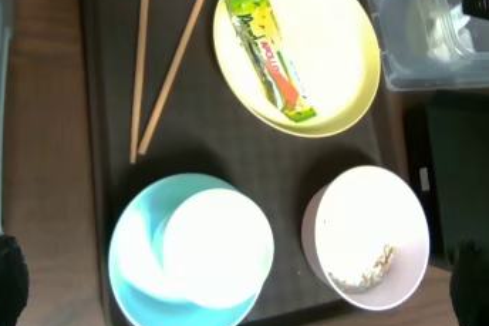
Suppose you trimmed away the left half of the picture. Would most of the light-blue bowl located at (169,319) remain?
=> No.
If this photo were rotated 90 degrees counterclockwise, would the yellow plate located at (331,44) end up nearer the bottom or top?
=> Top.
